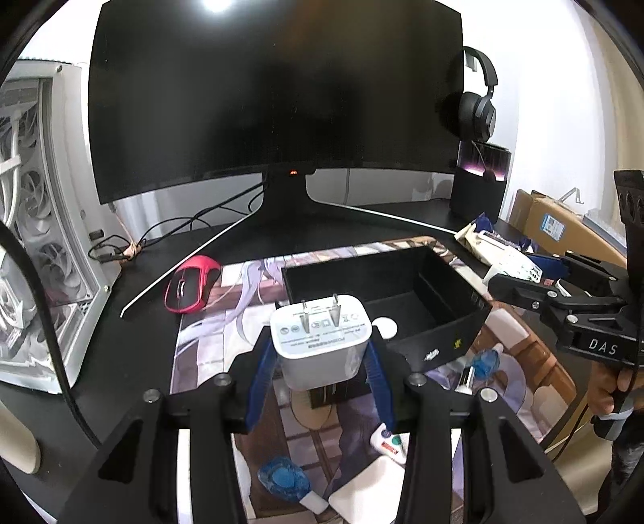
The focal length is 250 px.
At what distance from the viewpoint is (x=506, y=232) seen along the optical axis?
0.481m

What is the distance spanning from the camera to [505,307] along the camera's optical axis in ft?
0.911

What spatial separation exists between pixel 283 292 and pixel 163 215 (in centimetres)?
40.0

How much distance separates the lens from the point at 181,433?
0.155 metres

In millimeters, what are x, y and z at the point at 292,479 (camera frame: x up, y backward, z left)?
(-154, -130, 20)

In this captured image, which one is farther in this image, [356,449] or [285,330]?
[356,449]

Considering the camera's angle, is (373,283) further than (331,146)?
No

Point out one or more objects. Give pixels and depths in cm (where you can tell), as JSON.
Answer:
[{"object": "white charger", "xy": [320, 343], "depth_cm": 9.6}, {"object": "black container", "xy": [439, 343], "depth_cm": 18.6}, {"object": "small white disc", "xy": [385, 327]}]

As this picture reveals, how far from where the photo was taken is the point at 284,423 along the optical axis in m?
0.177

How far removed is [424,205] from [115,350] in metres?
0.696

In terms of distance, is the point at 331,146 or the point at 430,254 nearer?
the point at 430,254

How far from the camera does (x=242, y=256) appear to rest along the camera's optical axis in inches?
15.43

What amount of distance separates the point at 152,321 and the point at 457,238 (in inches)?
20.40

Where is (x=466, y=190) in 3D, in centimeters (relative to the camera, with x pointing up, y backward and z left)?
(17.7, -47.7, -33.4)

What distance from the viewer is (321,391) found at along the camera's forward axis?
175 mm

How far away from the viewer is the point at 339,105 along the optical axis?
28.5 centimetres

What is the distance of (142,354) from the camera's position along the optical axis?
224 millimetres

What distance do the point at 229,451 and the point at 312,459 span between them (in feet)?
0.477
